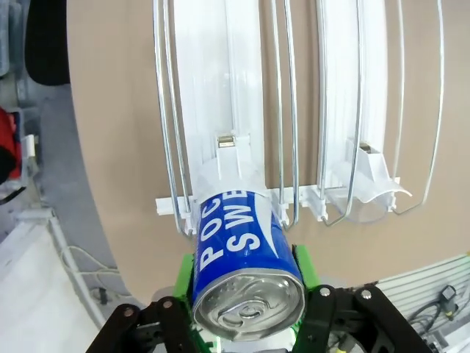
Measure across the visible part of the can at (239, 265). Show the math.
Real span ≈ 4.6 cm
Edges: (194, 265), (296, 265)
Span in pixels = 296 - 194 = 102 px
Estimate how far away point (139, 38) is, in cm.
17.9
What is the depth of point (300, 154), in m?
0.231
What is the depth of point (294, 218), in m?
0.258
